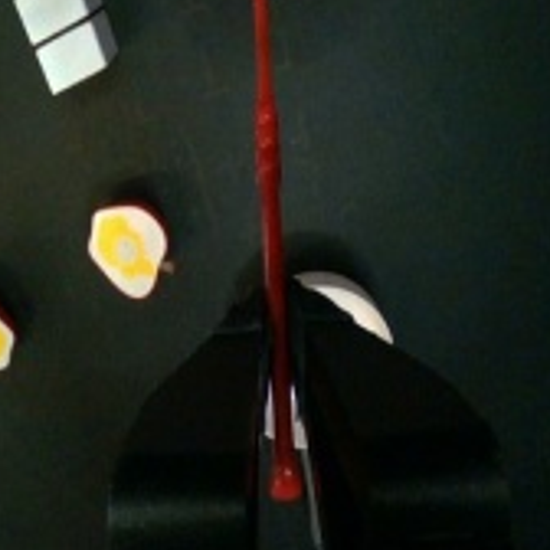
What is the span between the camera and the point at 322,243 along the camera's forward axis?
38.1cm

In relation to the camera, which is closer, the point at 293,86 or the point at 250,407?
the point at 250,407

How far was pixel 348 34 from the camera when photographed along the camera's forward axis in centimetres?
32.9

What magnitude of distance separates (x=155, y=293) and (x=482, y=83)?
257mm

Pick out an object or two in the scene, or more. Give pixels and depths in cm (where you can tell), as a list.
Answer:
- matte black table (518, 158): 36.8 cm
- knife (266, 132)

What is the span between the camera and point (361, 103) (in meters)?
0.346

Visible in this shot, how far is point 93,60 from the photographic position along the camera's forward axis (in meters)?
0.288

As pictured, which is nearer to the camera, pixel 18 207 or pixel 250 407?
pixel 250 407

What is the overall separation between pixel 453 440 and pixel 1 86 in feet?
1.116

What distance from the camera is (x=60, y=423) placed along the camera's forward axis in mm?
425

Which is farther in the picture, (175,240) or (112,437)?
(112,437)

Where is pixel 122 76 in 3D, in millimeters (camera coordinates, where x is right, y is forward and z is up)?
(-99, 328, 97)

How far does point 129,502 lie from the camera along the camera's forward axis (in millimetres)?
71

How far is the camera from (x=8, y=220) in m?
0.357

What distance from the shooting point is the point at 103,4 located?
309 mm

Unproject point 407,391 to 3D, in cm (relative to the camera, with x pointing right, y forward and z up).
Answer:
(2.2, 8.7, -1.4)

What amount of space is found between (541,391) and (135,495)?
0.448 m

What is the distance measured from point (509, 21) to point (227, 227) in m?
0.214
